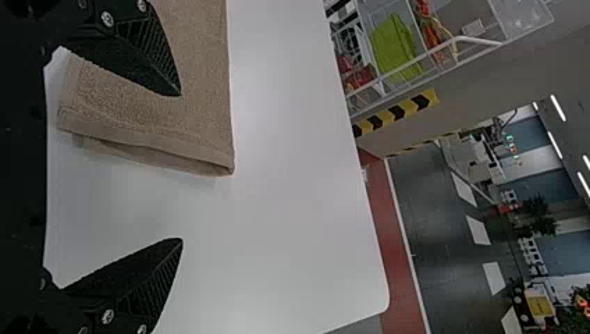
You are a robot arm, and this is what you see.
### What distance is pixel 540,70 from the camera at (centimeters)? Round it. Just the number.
206

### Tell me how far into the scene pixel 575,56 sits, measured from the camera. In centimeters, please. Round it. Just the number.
196

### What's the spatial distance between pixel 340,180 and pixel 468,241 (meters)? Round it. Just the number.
5.75

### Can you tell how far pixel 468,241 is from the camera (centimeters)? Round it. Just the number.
535

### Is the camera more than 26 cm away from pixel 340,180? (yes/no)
Yes

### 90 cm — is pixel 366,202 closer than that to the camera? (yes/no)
Yes

